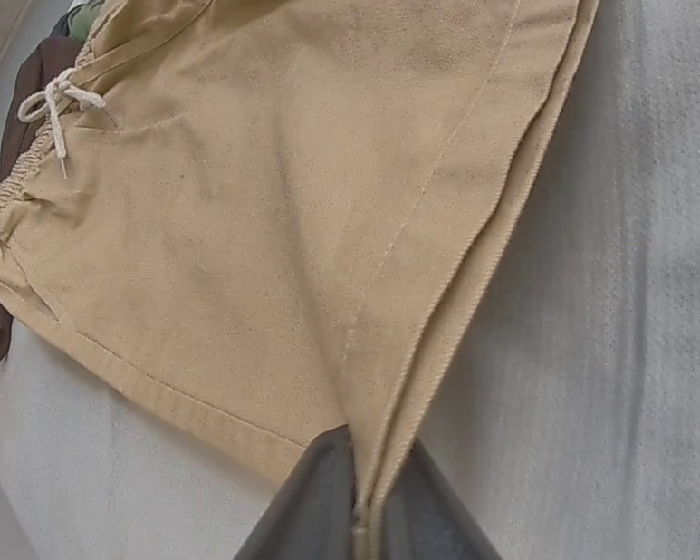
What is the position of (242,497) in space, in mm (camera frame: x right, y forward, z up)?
(-42, 181, -87)

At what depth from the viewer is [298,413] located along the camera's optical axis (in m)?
0.155

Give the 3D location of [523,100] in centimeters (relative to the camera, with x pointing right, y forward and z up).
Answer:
(4.6, 11.3, 4.6)

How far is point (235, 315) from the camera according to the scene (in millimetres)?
185

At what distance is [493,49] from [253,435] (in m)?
0.152

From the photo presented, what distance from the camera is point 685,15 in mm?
101

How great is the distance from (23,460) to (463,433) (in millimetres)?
415

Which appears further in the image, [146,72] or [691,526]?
[146,72]

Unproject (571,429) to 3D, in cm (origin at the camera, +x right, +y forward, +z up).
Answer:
(5.4, 11.0, -3.8)

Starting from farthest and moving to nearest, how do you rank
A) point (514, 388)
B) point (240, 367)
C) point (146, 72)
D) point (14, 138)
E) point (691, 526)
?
1. point (14, 138)
2. point (146, 72)
3. point (240, 367)
4. point (514, 388)
5. point (691, 526)

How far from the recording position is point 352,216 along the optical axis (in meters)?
0.145

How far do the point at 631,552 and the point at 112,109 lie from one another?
1.245 feet

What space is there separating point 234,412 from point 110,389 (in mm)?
144

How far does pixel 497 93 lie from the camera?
121mm

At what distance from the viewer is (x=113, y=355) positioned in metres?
0.229

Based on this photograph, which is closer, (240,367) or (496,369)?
(496,369)

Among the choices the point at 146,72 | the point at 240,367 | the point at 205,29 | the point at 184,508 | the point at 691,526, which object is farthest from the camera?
the point at 146,72

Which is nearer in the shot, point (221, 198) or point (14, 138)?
point (221, 198)

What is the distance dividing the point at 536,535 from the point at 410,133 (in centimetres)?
11.8

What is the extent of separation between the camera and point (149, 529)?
0.219m

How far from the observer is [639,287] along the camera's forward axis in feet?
0.343

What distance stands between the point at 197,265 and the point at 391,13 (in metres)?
0.135

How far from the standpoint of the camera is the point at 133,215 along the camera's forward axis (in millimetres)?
253
